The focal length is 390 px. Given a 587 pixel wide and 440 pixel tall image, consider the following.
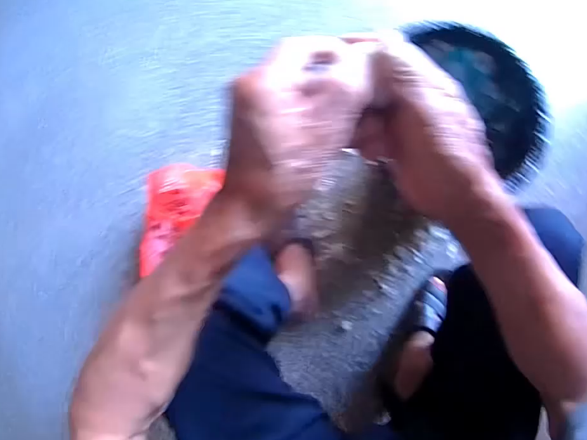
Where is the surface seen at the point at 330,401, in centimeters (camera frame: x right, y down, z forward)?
(6.9, 35.3, 70.3)

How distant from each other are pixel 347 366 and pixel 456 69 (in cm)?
57.7

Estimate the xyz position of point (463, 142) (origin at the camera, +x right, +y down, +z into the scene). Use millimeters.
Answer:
(102, -46, 217)

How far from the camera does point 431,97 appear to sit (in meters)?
0.217

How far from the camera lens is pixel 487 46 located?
49.8 cm

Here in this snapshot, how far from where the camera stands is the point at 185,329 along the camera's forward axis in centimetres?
25.4

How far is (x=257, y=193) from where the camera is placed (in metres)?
0.218

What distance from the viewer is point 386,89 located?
22.0 cm

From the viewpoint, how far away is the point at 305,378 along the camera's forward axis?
0.730m

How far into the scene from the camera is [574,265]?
12.91 inches

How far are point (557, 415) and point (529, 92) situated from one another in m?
0.442

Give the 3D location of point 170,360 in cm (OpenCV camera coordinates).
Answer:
(-8.6, 9.9, 25.3)

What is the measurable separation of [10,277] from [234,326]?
92.6 cm

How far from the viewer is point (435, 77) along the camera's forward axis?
237mm

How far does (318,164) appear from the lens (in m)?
0.217
